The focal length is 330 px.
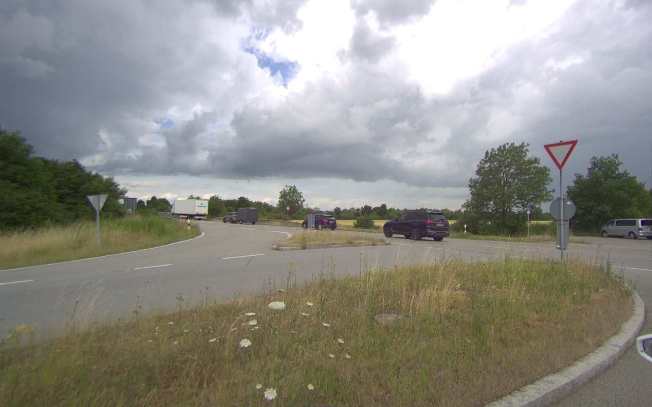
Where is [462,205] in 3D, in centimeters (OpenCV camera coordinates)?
(1375, -8, 3433)

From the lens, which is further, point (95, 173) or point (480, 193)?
point (95, 173)

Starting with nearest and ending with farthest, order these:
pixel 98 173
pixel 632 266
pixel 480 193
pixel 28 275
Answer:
pixel 28 275 < pixel 632 266 < pixel 480 193 < pixel 98 173

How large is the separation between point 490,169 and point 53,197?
3856 centimetres

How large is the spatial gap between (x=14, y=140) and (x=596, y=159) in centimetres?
5590

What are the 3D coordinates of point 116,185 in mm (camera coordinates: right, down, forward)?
(-22457, -2132, 35444)

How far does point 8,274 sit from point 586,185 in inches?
1903

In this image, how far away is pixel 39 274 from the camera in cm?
778

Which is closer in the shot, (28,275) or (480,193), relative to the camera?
(28,275)

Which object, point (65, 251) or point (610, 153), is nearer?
point (65, 251)

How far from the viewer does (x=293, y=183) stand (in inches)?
2283

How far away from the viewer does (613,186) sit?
123ft

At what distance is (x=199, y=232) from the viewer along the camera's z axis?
22.4 meters

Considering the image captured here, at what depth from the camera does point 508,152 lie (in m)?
33.3

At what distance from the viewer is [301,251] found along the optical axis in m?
12.0

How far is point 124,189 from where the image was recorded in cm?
3639

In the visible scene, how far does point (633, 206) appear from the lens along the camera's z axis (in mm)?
45296

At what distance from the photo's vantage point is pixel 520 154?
3105cm

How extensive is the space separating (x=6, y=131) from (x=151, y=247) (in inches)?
782

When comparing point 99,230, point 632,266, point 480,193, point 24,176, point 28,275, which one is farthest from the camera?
point 480,193

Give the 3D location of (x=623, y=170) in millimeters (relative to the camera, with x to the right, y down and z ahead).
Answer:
(33665, -3947, 38117)

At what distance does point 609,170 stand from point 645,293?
4281cm

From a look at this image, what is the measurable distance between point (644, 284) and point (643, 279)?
832mm
